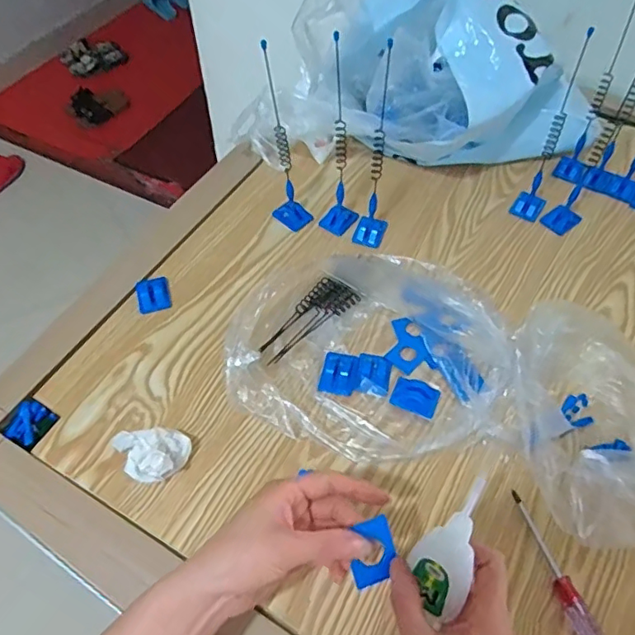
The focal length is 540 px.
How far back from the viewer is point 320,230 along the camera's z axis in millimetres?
678

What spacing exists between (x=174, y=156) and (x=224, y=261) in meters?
1.49

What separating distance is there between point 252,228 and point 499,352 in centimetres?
33.4

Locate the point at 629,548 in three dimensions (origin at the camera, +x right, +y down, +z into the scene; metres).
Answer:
(0.263, 0.195, 0.457)

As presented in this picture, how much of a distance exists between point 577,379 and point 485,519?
0.571ft

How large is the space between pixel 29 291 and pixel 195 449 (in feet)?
5.21

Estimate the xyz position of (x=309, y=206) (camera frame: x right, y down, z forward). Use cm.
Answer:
(-1.0, -14.4, 70.6)

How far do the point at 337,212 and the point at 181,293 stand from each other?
0.706 ft

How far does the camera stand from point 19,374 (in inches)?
22.03

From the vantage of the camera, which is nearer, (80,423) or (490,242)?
(80,423)

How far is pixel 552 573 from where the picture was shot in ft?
1.46

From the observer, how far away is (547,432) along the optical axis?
49.6cm

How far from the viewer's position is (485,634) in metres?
0.32

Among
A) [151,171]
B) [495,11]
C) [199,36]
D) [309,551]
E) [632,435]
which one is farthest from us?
[151,171]

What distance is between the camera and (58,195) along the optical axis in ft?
6.30

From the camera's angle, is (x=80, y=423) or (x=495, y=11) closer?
(x=80, y=423)

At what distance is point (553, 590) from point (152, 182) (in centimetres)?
187.9

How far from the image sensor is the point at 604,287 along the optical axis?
625 millimetres

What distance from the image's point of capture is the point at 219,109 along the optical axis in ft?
4.51

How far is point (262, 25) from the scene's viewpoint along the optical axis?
49.55 inches

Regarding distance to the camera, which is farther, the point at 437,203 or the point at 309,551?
the point at 437,203

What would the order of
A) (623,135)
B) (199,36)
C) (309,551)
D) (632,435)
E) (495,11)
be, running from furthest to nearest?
(199,36)
(623,135)
(495,11)
(632,435)
(309,551)

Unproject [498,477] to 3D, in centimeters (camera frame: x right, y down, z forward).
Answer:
(16.5, 14.5, 49.4)
